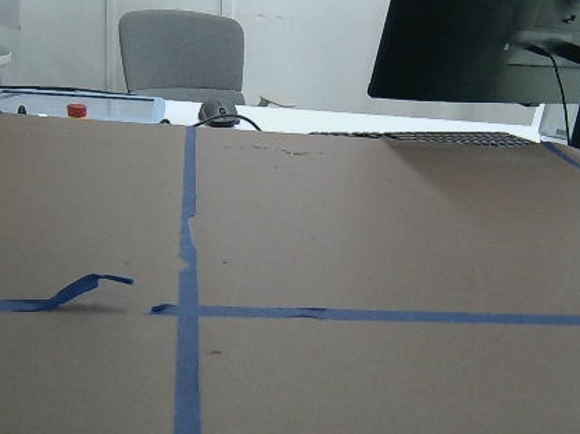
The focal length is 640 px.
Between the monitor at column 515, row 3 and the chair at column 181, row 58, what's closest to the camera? The monitor.
